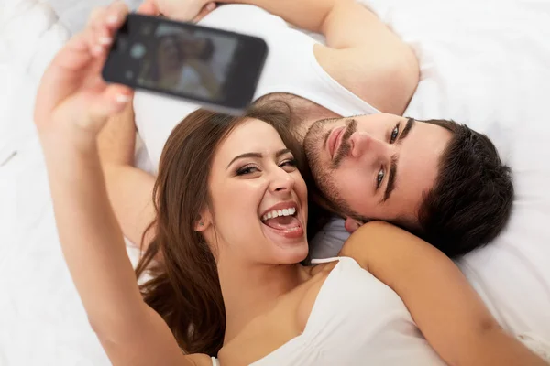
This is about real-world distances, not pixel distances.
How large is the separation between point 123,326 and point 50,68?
32cm

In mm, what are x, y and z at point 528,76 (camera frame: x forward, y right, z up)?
(1075, 528, 222)

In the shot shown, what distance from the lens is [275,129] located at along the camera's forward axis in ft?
3.22

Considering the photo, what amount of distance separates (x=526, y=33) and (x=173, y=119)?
2.65 ft

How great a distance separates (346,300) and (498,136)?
50cm

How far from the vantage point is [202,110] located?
3.37 ft

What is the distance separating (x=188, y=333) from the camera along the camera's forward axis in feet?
3.43

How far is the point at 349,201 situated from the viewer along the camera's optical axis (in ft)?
3.27

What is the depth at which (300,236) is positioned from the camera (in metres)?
0.91

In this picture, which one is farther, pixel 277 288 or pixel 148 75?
pixel 277 288

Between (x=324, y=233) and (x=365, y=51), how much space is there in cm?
43

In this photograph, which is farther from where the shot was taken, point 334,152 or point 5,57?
point 5,57

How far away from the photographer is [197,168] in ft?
3.13

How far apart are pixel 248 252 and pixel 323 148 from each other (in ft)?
0.86

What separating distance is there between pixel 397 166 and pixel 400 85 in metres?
0.30

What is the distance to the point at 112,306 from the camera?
0.63 meters

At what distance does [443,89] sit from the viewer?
116 cm

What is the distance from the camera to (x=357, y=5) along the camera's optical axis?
131 centimetres

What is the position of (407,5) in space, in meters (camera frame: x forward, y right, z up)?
(1.32, 0.34, 0.45)

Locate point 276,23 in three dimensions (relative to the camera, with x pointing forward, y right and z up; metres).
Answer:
(1.26, 0.00, 0.39)

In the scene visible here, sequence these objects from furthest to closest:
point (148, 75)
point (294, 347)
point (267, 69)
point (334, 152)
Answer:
1. point (267, 69)
2. point (334, 152)
3. point (294, 347)
4. point (148, 75)

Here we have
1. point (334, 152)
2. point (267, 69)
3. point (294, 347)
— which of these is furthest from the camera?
point (267, 69)

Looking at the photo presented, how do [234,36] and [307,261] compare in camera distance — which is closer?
[234,36]
